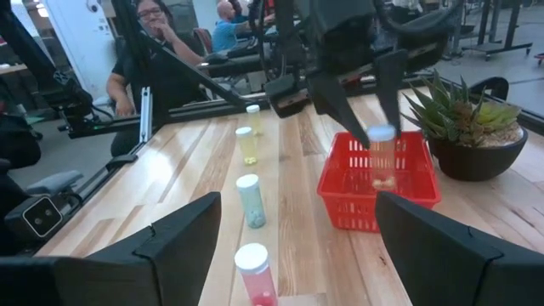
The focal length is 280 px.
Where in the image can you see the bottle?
[383,157]

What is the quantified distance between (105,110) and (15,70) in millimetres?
3391

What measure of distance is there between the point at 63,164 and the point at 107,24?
1.923 metres

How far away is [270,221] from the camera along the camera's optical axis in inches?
13.30

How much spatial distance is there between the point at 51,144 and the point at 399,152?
4052 mm

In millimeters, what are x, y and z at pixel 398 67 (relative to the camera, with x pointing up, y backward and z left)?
(80, -253, -116)

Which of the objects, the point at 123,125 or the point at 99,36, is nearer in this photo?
the point at 123,125

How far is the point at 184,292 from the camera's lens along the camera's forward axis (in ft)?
0.241

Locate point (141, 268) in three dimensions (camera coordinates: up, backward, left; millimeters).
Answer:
(-23, -55, 26)

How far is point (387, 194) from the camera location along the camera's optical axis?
0.332 ft

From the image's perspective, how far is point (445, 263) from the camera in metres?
0.069

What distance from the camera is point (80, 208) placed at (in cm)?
44.1

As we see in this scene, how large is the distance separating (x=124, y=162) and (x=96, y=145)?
2930 mm

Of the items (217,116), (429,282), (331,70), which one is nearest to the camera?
(429,282)

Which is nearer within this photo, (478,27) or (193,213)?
(193,213)

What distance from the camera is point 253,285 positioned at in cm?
21.4

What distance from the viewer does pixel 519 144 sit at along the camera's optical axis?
310mm

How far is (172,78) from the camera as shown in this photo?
78.0cm
